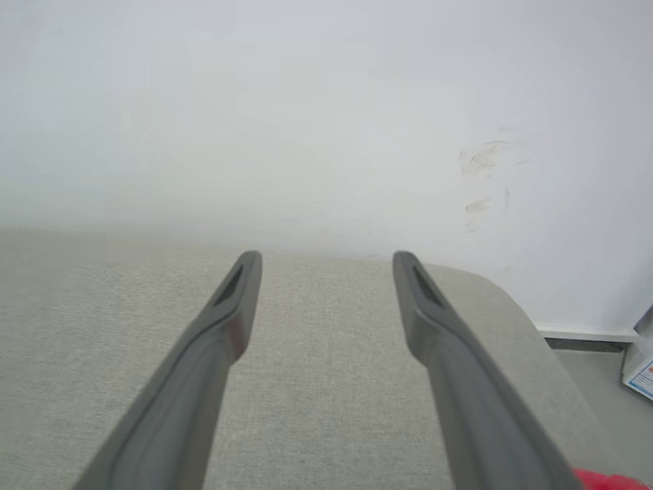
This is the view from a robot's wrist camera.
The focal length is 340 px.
Input: what depth is pixel (611,456) at
Tell me briefly.
Output: Somewhere near 27.8 cm.
Input: If you measured straight from pixel (88,199) to pixel (487,322) with a ruler, what would you get? Tell me briefly.
Output: About 69.5 cm, straight-line.
Input: what depth is pixel (641,84) at
Tell me briefly.
Output: Somewhere near 51.4 cm.
Input: How far off is pixel (88,199) from whoever took this picture? Answer in a sentence.
Output: Pixel (88,199) sits about 61.1 cm away.
Input: depth from camera for pixel (220,104)
Answer in a sentence.
Output: It's roughly 52.7 cm from the lens.
Input: Okay, pixel (487,322) versus pixel (413,188): which one's closer to the camera? Answer in a sentence.
Output: Pixel (487,322) is closer.
